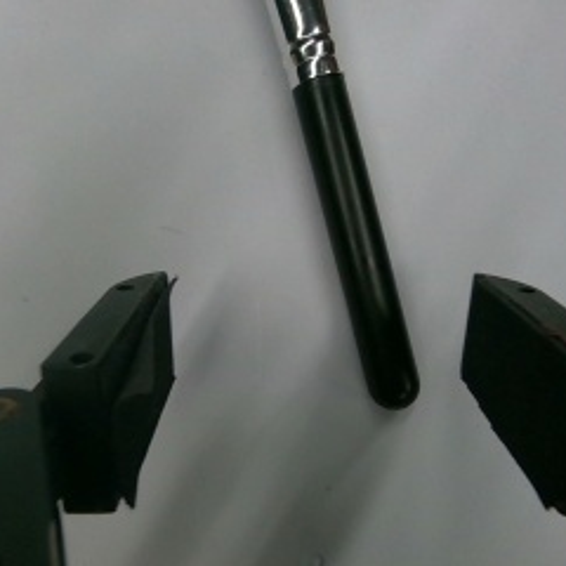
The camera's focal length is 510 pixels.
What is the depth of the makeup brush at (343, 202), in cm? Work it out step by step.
True size ≈ 1.1 cm
Opposite edges: (323, 208), (374, 195)
Size in pixels = √((374 - 323)² + (208 - 195)²) = 53 px
Depth = focal length × true size / size in pixels = 510 × 1.1 / 53 = 10.6 cm
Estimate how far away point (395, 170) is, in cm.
12.0
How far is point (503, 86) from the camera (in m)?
0.122
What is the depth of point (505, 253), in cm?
12.2
